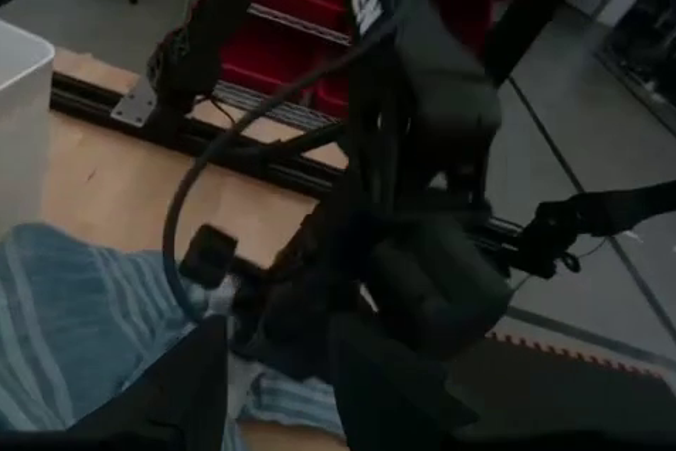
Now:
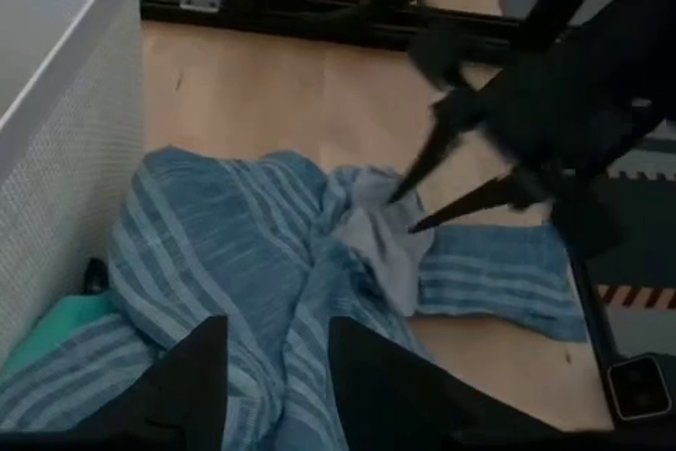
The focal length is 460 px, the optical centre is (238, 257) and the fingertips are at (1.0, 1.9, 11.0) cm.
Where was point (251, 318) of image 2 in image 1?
[74, 389]
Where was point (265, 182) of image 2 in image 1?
[129, 272]
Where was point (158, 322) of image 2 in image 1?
out of view
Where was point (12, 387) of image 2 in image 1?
out of view
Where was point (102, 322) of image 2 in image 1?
out of view
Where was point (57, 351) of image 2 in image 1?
out of view
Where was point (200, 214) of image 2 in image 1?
[53, 287]
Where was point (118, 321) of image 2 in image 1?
out of view
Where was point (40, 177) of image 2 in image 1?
out of view
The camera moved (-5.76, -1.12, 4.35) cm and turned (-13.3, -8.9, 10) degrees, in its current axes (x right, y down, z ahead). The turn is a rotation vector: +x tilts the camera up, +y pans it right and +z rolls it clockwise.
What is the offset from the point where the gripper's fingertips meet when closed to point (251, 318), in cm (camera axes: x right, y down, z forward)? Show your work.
Same point in image 1: (74, 389)
Lens distortion: small
With the camera's turn undone = (74, 389) rotated by (13.3, 8.9, -10) degrees = (170, 294)
Shift in x = 170 - 251 = -81 px
Pixels from centre = 170 - 238 = -68 px
Depth = (focal length * move right - pixels from centre * move ahead) / shift = (460 * (-5.76) - (-68) * 4.35) / (-81) = (-2649.6 - (-295.8)) / (-81) = -2353.8 / (-81) = 29.1 cm
Right of the camera = (x - centre x) * depth / focal length = (251 - 238) * 29.1 / 460 = 0.8 cm
Down from the camera = (y - centre y) * depth / focal length = (318 - 257) * 29.1 / 460 = 3.9 cm
From the fingertips = (right, down, depth) - fingertips = (0.8, 3.9, 29.1) - (1.0, 1.9, 11.0) = (-0.2, 2.0, 18.1) cm
Between the fingers? no
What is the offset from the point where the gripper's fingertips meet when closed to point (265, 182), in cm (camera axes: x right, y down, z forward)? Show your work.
Same point in image 1: (129, 272)
Lens distortion: small
With the camera's turn undone = (129, 272) rotated by (13.3, 8.9, -10) degrees = (196, 178)
Shift in x = 196 - 265 = -69 px
Pixels from centre = 196 - 238 = -42 px
Depth = (focal length * move right - pixels from centre * move ahead) / shift = (460 * (-5.76) - (-42) * 4.35) / (-69) = (-2649.6 - (-182.7)) / (-69) = -2466.9 / (-69) = 35.8 cm
Right of the camera = (x - centre x) * depth / focal length = (265 - 238) * 35.8 / 460 = 2.1 cm
Down from the camera = (y - centre y) * depth / focal length = (182 - 257) * 35.8 / 460 = -5.8 cm
From the fingertips = (right, down, depth) - fingertips = (2.1, -5.8, 35.8) - (1.0, 1.9, 11.0) = (1.1, -7.7, 24.8) cm
Between the fingers? no
